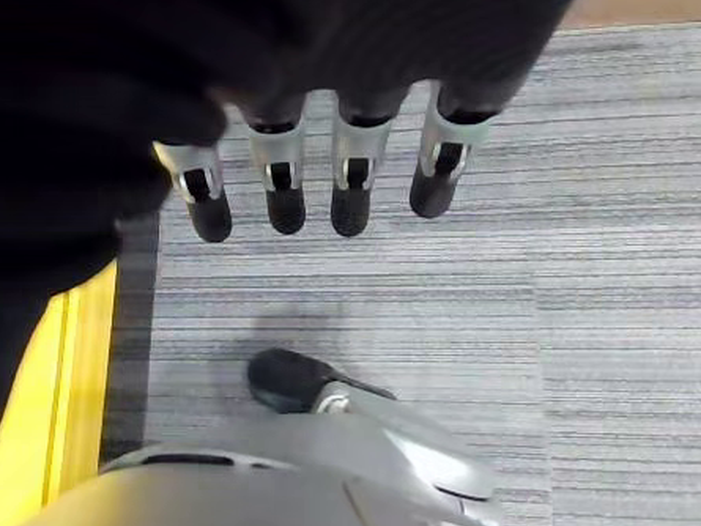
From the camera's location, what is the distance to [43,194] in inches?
2.15

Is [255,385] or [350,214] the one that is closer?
[350,214]

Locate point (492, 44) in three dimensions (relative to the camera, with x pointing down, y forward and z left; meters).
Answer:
(-0.034, 0.084, -0.021)

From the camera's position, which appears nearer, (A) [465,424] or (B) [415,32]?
(B) [415,32]

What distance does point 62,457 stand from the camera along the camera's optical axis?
39.4 cm

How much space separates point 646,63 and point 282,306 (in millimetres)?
521

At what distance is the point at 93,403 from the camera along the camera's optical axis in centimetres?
45.8

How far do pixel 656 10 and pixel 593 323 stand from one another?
1.235 feet

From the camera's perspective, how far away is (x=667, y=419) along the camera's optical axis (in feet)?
1.91

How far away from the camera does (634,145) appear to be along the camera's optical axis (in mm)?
644

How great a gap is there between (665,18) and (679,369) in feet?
1.36

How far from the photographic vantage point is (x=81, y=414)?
43.1 centimetres

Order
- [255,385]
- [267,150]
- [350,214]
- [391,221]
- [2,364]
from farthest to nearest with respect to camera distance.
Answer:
[391,221] > [255,385] > [350,214] > [267,150] > [2,364]

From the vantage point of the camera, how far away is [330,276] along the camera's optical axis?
0.60 metres

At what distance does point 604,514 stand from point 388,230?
14.95 inches

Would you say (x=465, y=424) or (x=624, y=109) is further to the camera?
(x=624, y=109)

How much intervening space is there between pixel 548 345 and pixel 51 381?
0.52 m

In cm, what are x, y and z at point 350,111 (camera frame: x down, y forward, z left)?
(-3.1, 10.4, 0.0)

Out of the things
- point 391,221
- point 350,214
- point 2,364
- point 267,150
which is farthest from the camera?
point 391,221

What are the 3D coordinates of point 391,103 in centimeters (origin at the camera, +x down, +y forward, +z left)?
(-3.1, 10.1, -0.8)

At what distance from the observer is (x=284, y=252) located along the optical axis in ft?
1.99

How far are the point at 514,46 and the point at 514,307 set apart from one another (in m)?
0.55

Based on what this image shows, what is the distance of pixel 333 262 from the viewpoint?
0.60 meters
